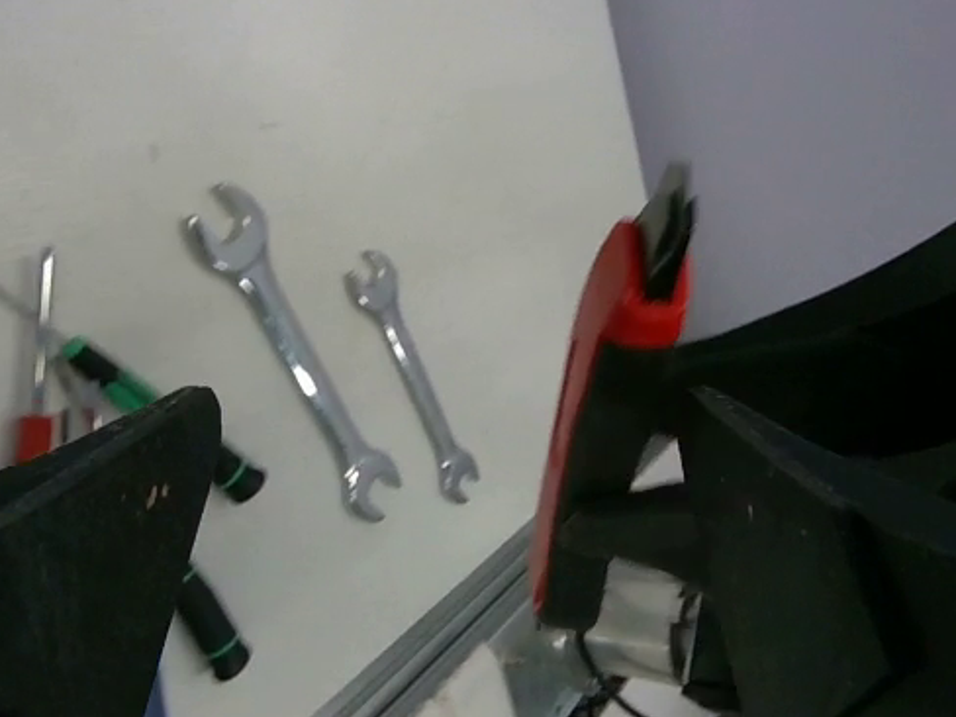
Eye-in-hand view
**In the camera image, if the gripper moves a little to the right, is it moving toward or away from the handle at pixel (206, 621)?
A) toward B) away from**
B

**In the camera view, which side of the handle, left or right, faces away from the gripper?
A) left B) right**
A

